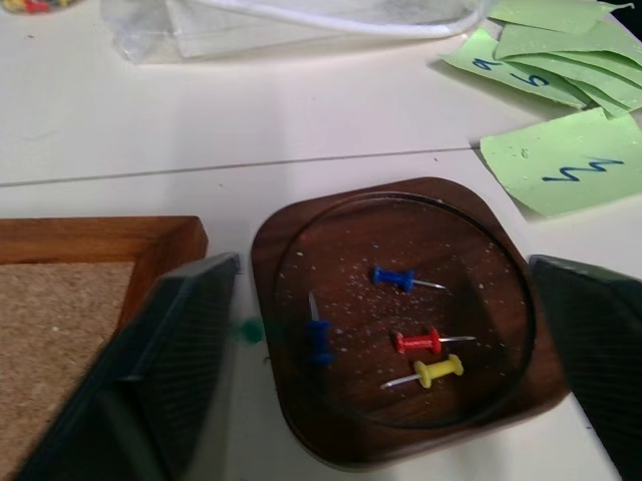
The Euclidean distance from the point at (325, 173) to the tray @ (300, 251) measures 1.9in.
The point at (386, 197) lies at a distance from the point at (329, 308) of about 2.0in.
Weighing the point at (45, 415) against the tray @ (300, 251) for camera distance, the nearer is the point at (45, 415).
In this photo, of the point at (389, 27) and the point at (386, 197), the one closer to the camera is the point at (386, 197).
